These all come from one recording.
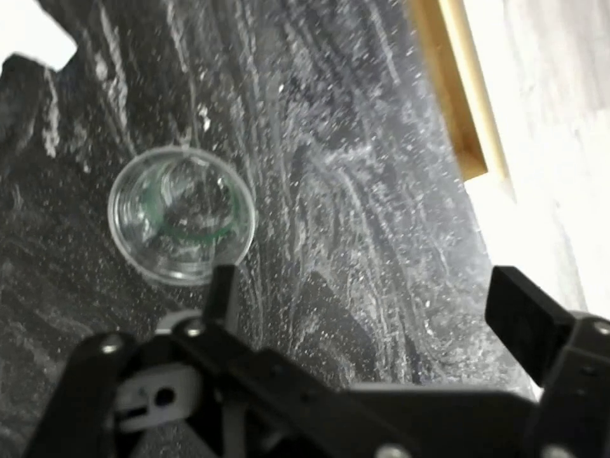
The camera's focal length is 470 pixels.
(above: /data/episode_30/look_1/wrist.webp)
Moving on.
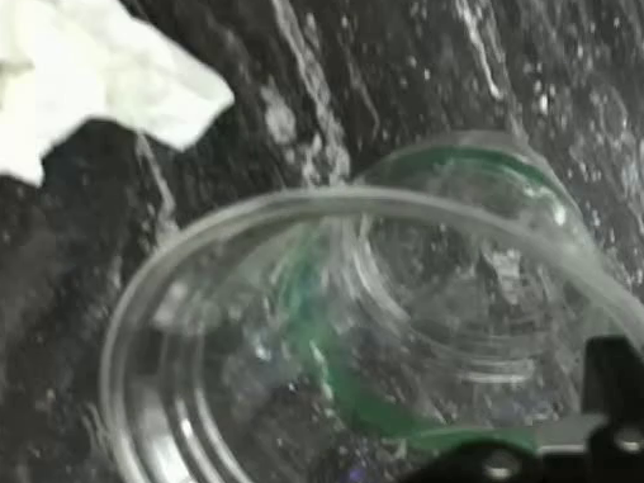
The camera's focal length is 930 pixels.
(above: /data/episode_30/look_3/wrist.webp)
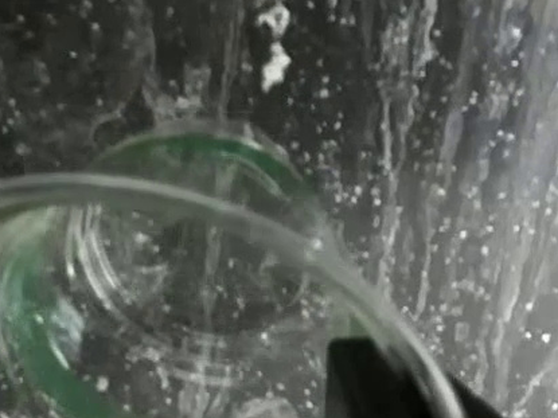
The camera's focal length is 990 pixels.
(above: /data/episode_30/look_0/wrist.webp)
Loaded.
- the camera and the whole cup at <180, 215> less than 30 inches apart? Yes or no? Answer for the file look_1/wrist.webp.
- Yes.
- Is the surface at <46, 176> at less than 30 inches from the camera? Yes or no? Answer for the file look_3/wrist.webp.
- Yes.
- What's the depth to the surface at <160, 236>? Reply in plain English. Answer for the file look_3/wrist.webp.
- 12.0 inches from the camera.
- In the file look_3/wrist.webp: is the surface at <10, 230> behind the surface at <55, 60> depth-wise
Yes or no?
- Yes.
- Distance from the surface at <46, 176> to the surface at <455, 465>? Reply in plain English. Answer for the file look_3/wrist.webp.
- Roughly 8.6 inches in a straight line.
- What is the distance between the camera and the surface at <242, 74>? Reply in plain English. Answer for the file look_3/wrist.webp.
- Roughly 11.0 inches.
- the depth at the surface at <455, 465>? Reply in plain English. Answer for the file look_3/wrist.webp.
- It's roughly 4.6 inches from the lens.
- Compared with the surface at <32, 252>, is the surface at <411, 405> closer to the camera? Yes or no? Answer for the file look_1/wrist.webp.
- Yes.
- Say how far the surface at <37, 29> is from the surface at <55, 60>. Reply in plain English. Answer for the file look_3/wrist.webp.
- That's roughly 0.3 inches.
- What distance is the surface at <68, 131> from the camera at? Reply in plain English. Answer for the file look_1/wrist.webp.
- 14.4 inches from the camera.
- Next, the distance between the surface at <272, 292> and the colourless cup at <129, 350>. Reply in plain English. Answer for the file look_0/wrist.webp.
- Best guess: 1.5 inches.
